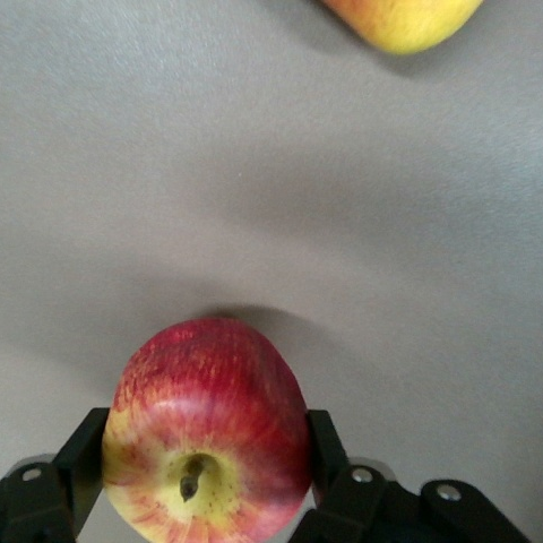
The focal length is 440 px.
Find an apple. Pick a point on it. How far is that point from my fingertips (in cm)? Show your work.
Where the fingertips would meet: pixel (209, 442), depth ≈ 16.4 cm
Apple: pixel (206, 444), depth ≈ 12.6 cm
Ahead = object depth − fingertip depth = 12.6 − 16.4 = -3.8 cm
Right of the fingertips ≈ 0.2 cm
Down from the fingertips ≈ -1.4 cm
Total distance = √(ahead² + right² + down²) = √((-3.8)² + 0.2² + (-1.4)²) = 4.1 cm
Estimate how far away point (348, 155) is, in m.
0.16
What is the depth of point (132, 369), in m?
0.14
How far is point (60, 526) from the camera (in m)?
0.09
